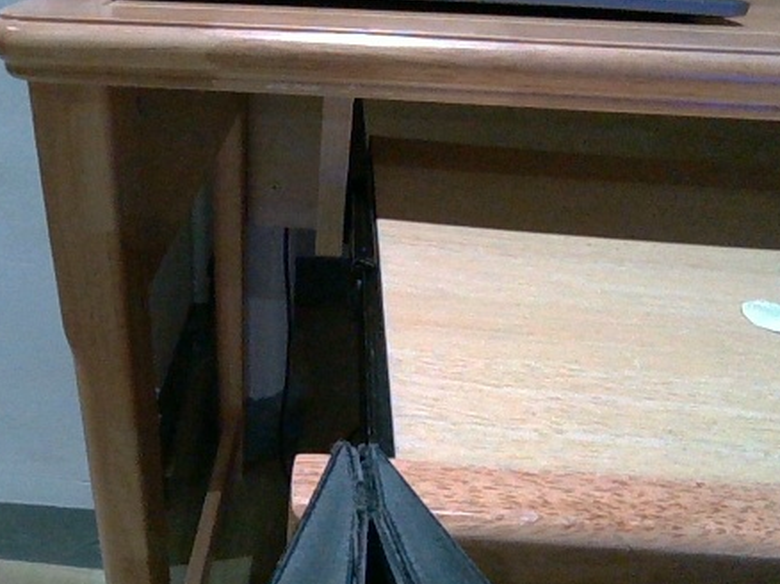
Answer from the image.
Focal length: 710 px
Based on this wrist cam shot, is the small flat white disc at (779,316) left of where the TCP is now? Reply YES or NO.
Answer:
NO
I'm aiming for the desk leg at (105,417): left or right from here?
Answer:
left
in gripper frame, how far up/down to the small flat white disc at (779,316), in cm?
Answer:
6.1 down
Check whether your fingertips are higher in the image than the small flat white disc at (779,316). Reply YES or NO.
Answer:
NO
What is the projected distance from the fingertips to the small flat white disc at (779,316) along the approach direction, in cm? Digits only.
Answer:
15.2
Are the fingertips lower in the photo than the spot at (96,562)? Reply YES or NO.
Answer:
NO
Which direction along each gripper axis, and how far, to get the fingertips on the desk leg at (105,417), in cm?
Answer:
11.5 left, 18.7 down and 25.4 forward
